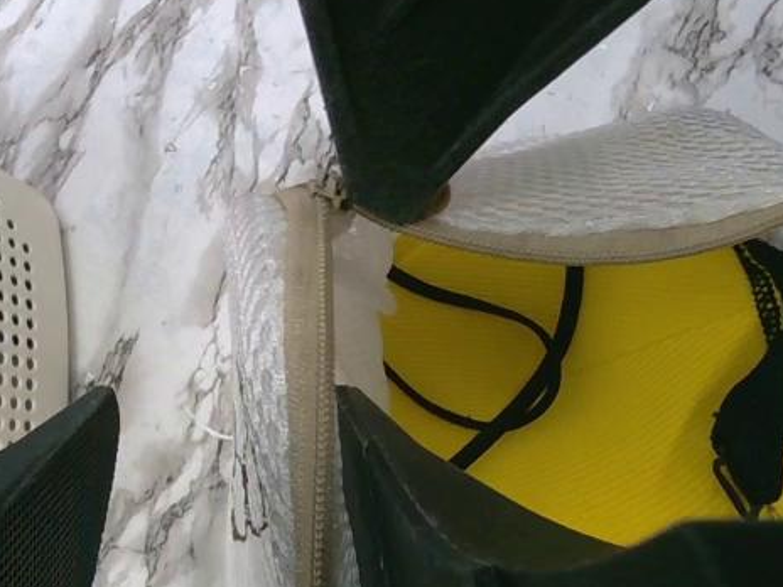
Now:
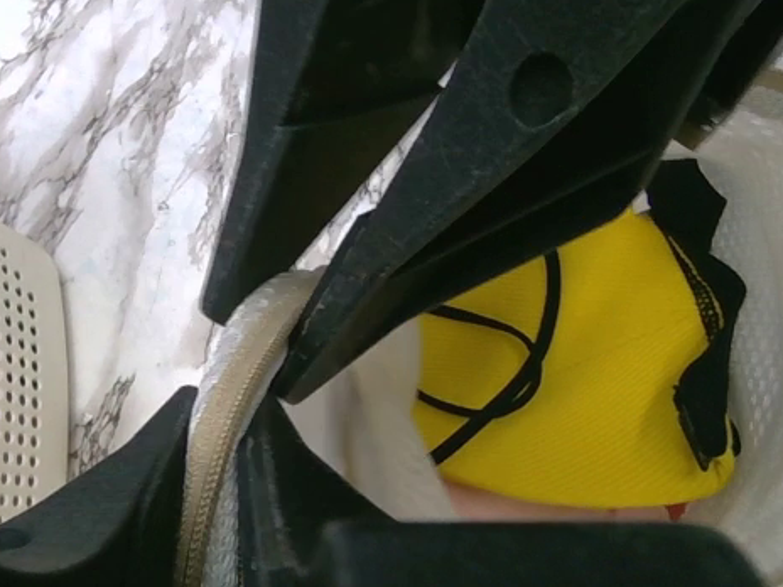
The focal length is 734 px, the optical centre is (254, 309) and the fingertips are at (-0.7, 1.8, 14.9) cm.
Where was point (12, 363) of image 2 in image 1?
[4, 321]
